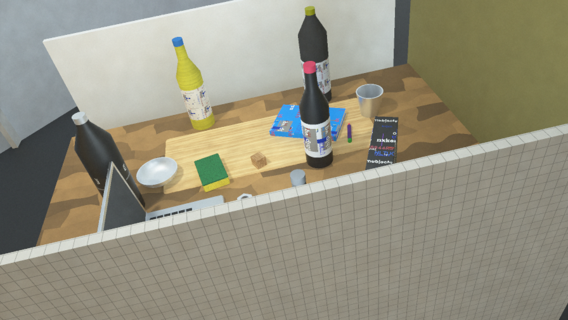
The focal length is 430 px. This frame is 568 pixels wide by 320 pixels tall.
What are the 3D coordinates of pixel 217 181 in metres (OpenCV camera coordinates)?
(-0.180, 0.060, 1.171)

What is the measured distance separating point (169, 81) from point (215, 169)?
585mm

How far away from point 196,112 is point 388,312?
2.737ft

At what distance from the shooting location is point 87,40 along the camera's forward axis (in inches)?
58.14

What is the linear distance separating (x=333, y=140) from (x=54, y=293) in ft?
2.73

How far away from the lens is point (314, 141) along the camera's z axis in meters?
1.13

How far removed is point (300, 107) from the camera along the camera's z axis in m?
1.09

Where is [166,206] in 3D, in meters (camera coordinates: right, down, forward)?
(-0.317, 0.126, 1.160)

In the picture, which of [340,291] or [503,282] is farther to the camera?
[503,282]

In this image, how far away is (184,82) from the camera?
1.29 m

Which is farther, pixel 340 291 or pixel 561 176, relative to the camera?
pixel 340 291

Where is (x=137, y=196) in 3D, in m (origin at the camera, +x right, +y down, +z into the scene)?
(-0.386, 0.096, 1.132)

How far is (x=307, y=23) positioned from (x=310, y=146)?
15.09 inches

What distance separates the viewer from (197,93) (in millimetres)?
1325

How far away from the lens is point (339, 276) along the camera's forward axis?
0.75m

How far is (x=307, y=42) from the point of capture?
1281 millimetres

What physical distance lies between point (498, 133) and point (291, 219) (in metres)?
0.70

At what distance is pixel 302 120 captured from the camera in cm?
110.7

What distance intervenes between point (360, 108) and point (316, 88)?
0.31 m

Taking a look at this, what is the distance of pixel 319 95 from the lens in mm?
1060

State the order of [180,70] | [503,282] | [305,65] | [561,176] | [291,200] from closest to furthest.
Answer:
[291,200] < [561,176] < [503,282] < [305,65] < [180,70]

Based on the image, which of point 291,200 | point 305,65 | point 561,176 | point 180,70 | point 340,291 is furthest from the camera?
point 180,70

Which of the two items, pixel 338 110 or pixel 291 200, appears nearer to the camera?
pixel 291 200
